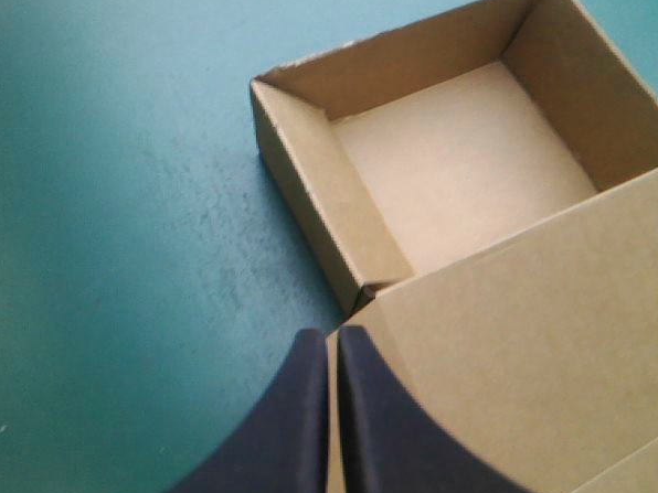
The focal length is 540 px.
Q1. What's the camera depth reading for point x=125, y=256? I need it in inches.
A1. 17.7 inches from the camera.

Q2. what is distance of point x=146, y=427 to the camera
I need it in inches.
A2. Roughly 16.0 inches.

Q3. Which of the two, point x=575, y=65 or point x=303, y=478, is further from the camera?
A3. It would be point x=575, y=65.

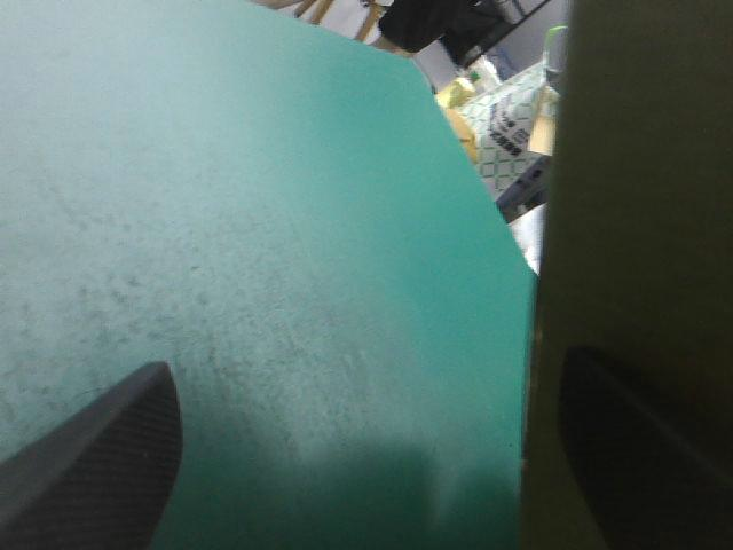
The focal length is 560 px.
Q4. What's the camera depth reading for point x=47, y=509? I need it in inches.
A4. 2.9 inches from the camera.

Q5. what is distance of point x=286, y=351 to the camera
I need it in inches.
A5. Roughly 16.9 inches.

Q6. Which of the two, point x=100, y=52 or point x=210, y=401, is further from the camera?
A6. It would be point x=100, y=52.

